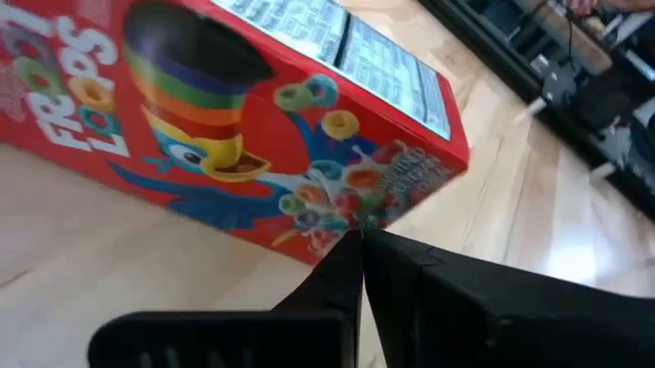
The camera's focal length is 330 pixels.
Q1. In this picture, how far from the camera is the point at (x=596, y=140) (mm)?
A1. 379 mm

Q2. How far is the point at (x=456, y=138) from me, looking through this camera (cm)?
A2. 8.6 cm

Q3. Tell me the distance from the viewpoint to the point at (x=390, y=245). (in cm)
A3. 8.4 cm

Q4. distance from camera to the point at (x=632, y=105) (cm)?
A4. 35.7 cm

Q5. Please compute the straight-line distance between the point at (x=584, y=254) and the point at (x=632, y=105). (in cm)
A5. 21.5 cm

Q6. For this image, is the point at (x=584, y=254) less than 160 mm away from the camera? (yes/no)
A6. no

